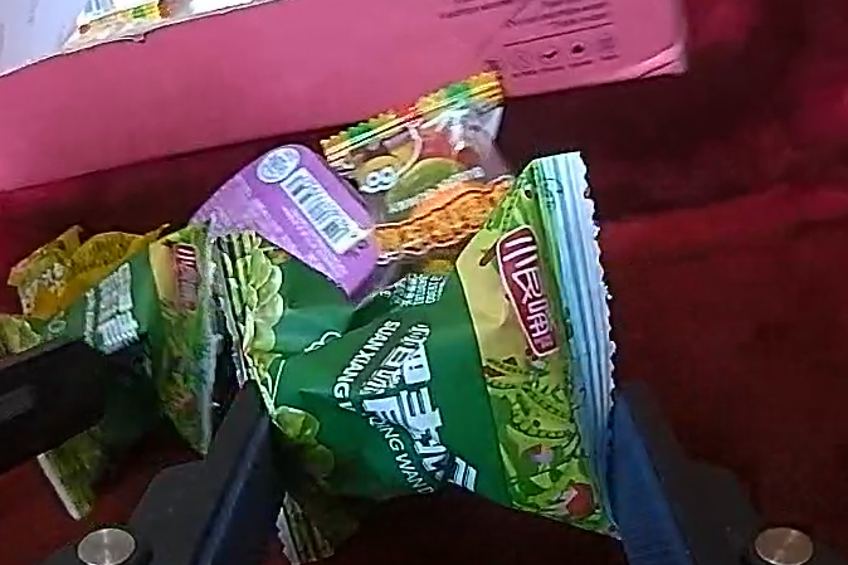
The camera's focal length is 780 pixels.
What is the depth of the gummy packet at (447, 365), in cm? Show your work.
Real size: about 5.1 cm
Endpoints: (264, 396), (609, 338)
Size in the image = sqrt((609 - 264)^2 + (396 - 338)^2) = 350 px
Depth = focal length * real size / size in the image = 780 * 5.1 / 350 = 11.4 cm
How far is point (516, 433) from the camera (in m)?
0.106
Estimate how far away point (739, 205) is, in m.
0.172
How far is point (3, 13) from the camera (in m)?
0.301
